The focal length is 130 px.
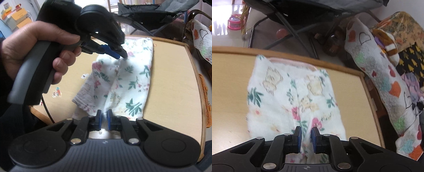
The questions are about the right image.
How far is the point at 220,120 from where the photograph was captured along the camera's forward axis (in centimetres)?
14.2

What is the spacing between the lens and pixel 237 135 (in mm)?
145

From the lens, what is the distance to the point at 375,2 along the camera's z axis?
0.60m

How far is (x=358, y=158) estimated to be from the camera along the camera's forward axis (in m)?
0.07

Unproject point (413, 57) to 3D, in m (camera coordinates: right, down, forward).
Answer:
(0.874, -0.283, 0.898)

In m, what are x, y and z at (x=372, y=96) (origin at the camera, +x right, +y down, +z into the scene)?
(0.479, 0.082, 1.043)

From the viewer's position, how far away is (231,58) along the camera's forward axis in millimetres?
208

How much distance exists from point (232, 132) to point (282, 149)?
0.400 ft

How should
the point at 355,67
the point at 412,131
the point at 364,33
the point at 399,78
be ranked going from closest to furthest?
1. the point at 412,131
2. the point at 399,78
3. the point at 364,33
4. the point at 355,67

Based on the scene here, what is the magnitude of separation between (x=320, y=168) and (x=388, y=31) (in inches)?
59.19

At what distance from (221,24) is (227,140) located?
4.083 feet

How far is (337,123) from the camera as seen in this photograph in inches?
8.42

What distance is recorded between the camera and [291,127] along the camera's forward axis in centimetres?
16.9

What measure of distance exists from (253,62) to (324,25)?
1.15 m

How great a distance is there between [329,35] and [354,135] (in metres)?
1.12

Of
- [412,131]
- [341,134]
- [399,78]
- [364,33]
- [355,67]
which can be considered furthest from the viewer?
[355,67]

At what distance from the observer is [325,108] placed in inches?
8.56

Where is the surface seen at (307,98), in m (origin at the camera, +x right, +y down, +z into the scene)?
(-0.018, 0.021, 0.214)

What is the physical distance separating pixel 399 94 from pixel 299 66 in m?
0.73

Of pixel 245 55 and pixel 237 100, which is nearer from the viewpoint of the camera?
pixel 237 100

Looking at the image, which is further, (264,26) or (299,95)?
(264,26)

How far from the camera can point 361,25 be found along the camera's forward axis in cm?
97.7
